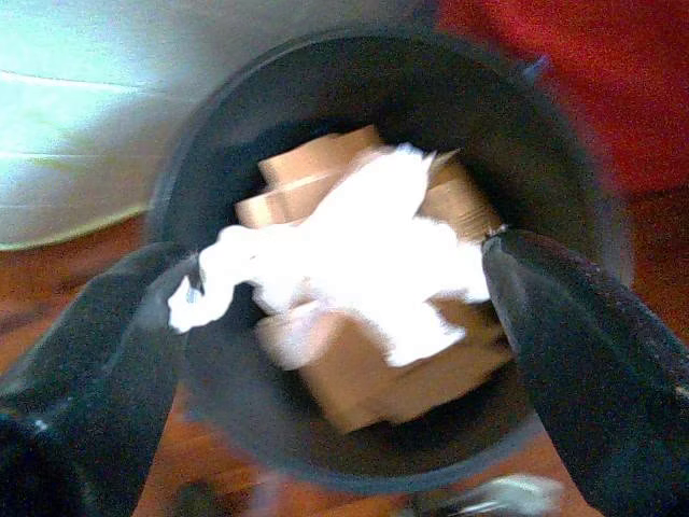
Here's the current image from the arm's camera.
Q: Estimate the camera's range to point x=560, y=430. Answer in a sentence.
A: That's 3.0 inches.
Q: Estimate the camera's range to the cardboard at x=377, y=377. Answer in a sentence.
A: That's 14.5 inches.
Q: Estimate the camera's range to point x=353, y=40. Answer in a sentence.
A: That's 11.3 inches.
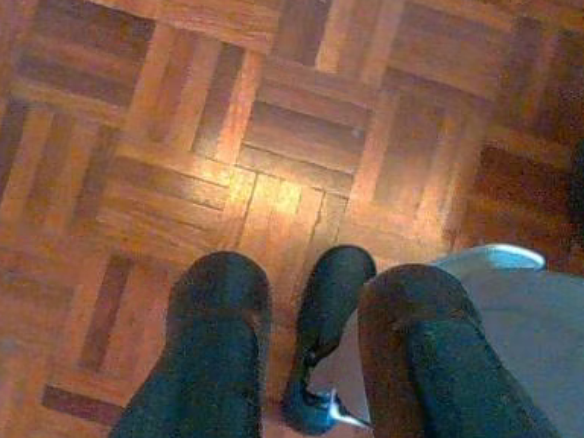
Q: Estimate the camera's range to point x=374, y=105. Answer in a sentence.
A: That's 25.8 inches.
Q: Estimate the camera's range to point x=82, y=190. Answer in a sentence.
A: That's 24.7 inches.
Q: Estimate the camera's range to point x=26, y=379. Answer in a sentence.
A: That's 24.0 inches.
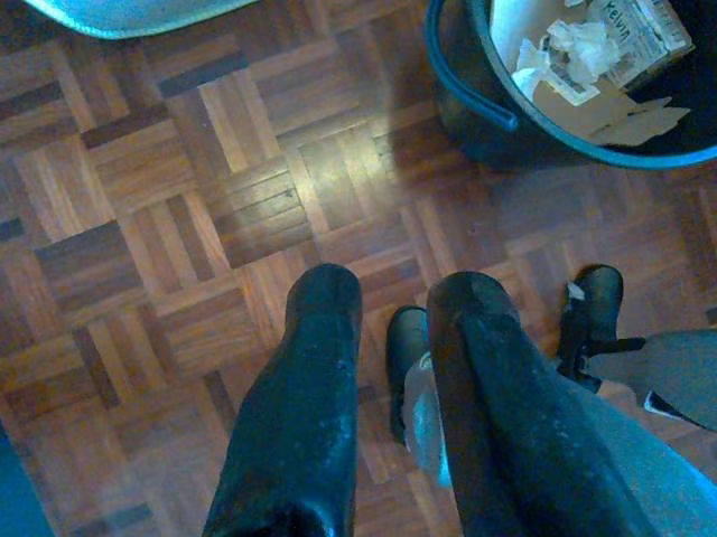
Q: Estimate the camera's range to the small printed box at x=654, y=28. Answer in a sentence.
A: That's 17.5 inches.
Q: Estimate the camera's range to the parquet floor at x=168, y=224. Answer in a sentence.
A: That's 23.9 inches.
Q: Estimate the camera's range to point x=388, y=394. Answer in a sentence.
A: That's 25.0 inches.
